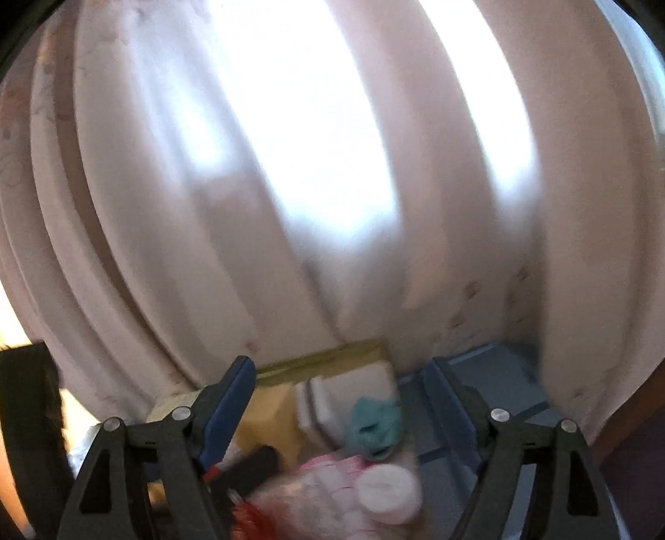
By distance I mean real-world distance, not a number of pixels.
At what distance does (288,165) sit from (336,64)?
0.304 ft

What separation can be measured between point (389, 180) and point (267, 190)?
97 millimetres

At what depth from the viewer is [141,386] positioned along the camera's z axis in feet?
0.931

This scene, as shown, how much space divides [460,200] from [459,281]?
2.98 inches

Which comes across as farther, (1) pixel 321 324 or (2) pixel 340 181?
(1) pixel 321 324

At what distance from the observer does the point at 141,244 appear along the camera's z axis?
214 millimetres

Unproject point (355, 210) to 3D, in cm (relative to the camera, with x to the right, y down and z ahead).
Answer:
(1.8, -4.9, 21.1)

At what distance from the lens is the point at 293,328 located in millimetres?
264

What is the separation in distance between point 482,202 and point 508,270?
0.084 m

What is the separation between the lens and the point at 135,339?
249 millimetres

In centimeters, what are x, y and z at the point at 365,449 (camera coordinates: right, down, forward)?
(2.5, 14.0, 17.3)

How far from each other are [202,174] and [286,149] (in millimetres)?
73

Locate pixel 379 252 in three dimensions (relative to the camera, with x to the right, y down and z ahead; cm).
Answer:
(4.1, -1.6, 22.6)

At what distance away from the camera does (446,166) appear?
0.596 feet

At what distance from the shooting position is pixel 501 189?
0.195 meters

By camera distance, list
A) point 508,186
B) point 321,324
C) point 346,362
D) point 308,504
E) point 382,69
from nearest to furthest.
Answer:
point 308,504
point 382,69
point 508,186
point 321,324
point 346,362

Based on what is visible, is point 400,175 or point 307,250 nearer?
point 400,175

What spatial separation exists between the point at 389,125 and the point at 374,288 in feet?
0.466

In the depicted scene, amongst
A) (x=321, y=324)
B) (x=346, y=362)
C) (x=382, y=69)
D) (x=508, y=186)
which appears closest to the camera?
(x=382, y=69)

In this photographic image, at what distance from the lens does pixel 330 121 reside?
7.21 inches

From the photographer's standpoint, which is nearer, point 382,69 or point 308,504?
point 308,504

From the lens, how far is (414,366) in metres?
0.280

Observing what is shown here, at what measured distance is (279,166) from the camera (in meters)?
0.200
